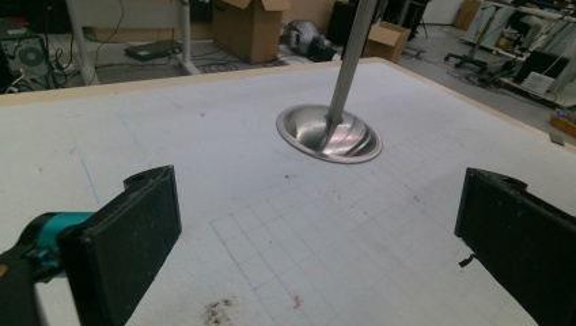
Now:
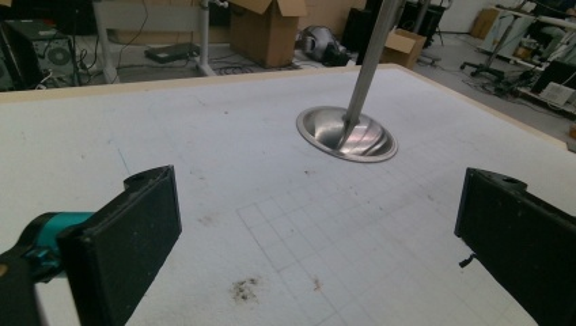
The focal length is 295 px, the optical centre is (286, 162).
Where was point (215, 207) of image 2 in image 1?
[187, 220]
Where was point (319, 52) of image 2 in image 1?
[305, 46]
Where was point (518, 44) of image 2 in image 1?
[500, 34]
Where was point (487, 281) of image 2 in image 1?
[475, 287]
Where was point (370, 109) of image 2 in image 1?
[353, 106]
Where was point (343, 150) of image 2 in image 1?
[325, 151]
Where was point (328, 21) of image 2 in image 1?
[312, 14]
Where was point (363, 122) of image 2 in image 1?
[346, 121]
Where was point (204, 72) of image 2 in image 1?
[187, 70]
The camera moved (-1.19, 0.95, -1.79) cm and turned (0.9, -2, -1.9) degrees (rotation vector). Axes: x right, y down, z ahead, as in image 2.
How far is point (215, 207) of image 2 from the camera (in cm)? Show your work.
In image 1: (187, 220)
Lens distortion: small
Corrected for the turn = (187, 220) rotated by (-0.9, 2, 1.9) degrees = (196, 221)
Disparity in x = 196 - 215 = -19 px
Pixels from centre = 196 - 286 = -90 px
Depth = (focal length * move right - pixels from centre * move ahead) / disparity = (295 * (-1.19) - (-90) * (-1.79)) / (-19) = (-351.05 - 161.1) / (-19) = -512.15 / (-19) = 27.0 cm
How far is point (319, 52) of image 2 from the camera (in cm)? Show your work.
In image 1: (305, 46)
Lens distortion: small
Corrected for the turn = (305, 46) rotated by (-0.9, 2, 1.9) degrees = (319, 52)
Disparity in x = 319 - 319 = 0 px, too small to triangulate
Estimated depth ≈ 264.3 cm
